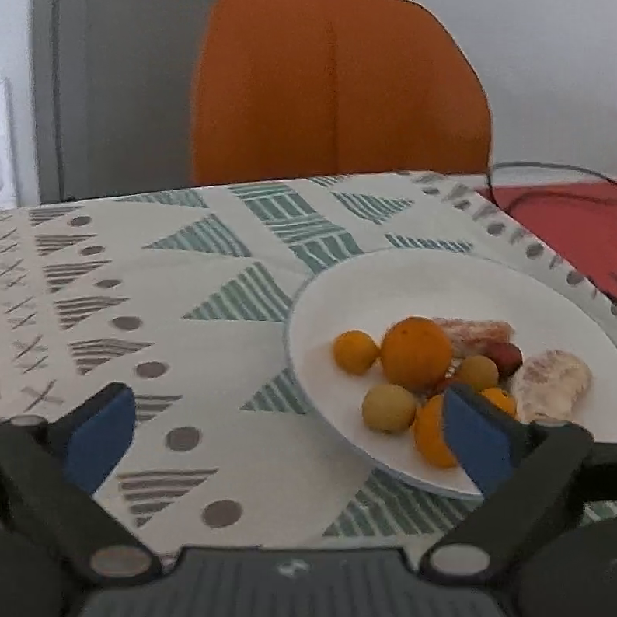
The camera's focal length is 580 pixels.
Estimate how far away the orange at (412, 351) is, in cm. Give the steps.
Physical size ≈ 4.0 cm
Opposite edges: (382, 340), (449, 366)
Size in pixels = √((449 − 382)² + (366 − 340)²) = 72 px
Depth = focal length × physical size / size in pixels = 580 × 4.0 / 72 = 32.2 cm
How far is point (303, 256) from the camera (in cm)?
43.3
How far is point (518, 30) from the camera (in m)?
1.049
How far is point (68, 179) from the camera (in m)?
1.642
